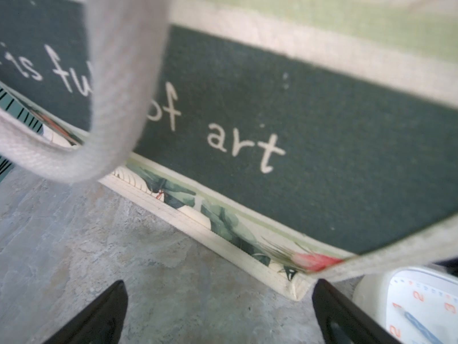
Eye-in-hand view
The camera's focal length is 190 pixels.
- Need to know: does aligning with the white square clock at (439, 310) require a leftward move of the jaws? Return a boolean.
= False
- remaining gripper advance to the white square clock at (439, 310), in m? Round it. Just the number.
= 0.01
